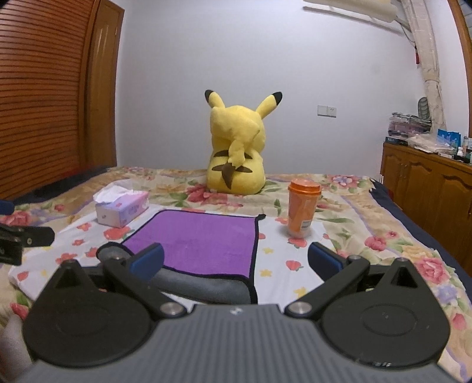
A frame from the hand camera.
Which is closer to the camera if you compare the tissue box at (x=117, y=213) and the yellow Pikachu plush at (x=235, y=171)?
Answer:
The tissue box
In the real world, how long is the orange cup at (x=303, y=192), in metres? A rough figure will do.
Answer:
~0.14 m
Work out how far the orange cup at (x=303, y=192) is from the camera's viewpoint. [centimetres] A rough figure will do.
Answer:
~48 cm
